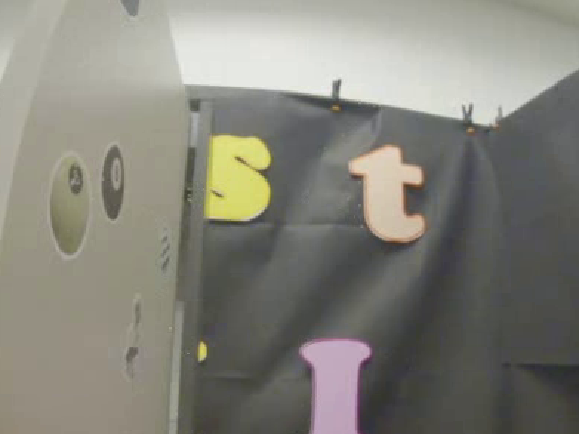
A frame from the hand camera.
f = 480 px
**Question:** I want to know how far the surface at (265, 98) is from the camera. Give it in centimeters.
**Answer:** Roughly 112.3 cm.

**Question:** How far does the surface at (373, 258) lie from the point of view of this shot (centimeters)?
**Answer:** Roughly 102.2 cm.

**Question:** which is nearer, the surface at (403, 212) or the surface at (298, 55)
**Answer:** The surface at (403, 212).

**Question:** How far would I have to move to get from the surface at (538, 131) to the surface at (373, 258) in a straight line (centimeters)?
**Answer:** Roughly 54.4 cm.

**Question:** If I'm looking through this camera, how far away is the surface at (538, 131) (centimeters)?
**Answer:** Roughly 100.4 cm.

